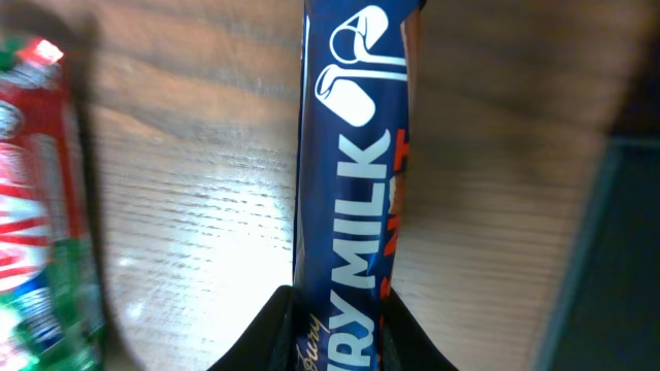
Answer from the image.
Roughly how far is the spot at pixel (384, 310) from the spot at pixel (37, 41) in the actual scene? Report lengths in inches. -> 4.6 inches
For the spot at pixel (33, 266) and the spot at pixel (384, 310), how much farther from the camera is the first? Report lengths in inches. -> 0.9 inches
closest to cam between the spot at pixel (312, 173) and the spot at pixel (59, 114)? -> the spot at pixel (312, 173)
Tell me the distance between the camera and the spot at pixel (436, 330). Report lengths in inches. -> 4.8 inches
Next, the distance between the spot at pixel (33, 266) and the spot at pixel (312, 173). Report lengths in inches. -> 3.6 inches
